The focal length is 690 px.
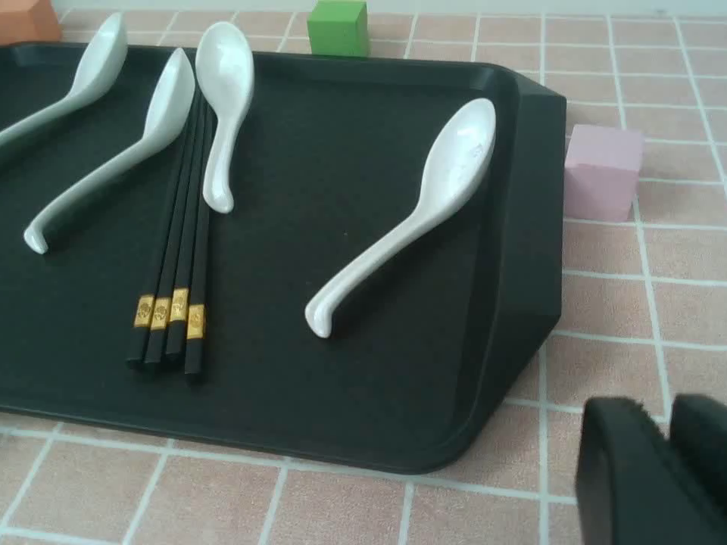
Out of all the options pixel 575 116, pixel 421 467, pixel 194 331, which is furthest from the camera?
pixel 575 116

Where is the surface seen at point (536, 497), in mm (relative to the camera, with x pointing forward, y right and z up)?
(240, 61, -79)

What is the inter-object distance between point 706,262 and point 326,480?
202mm

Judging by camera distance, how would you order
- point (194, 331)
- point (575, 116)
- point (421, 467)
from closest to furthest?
1. point (421, 467)
2. point (194, 331)
3. point (575, 116)

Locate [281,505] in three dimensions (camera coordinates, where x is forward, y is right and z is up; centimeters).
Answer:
(24.6, -2.9, -8.4)

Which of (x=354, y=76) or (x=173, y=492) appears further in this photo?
(x=354, y=76)

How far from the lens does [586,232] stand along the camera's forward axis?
33.6 cm

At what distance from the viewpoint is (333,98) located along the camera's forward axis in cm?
43.3

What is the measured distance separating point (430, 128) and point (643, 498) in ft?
1.109

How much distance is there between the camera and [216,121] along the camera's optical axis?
0.418 meters

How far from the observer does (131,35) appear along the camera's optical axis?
53.8 centimetres

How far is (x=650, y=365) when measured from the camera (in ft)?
0.910

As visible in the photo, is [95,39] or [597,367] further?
[95,39]

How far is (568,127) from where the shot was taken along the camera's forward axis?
1.329ft

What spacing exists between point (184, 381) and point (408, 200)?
0.147 meters

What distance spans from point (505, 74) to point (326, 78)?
115mm

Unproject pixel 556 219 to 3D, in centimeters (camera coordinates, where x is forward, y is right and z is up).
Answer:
(29.9, 8.4, 2.3)

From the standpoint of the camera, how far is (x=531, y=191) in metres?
0.313

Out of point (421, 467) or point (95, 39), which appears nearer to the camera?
point (421, 467)

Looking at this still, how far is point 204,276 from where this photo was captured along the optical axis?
1.071ft

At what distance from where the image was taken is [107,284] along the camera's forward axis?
331 mm

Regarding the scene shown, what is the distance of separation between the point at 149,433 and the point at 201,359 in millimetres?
40

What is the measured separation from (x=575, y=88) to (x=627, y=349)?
0.703ft
